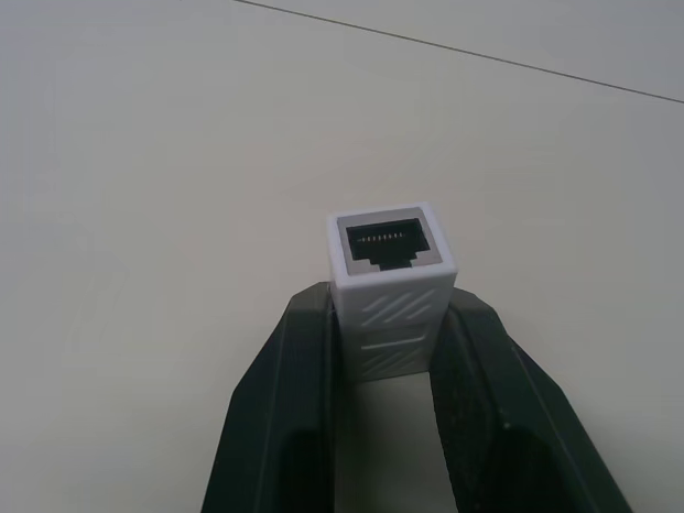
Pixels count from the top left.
Q: Compared with the point at (382,34), is the white coupler at pixel (391,285) closer to the camera?
A: yes
Q: For the log: distance between the point at (406,324) and the point at (355,325)?
A: about 0.9 cm
Q: What's the depth to the point at (406,324)?
A: about 7.8 cm
Q: Say how far the white coupler at pixel (391,285) is from the point at (339,320).
A: about 1.2 cm
Q: Depth to the point at (489,368), please.
A: about 6.4 cm
Q: distance camera the point at (295,379)
A: about 6.3 cm
Q: The point at (355,325): less than 20 cm from camera?
A: yes
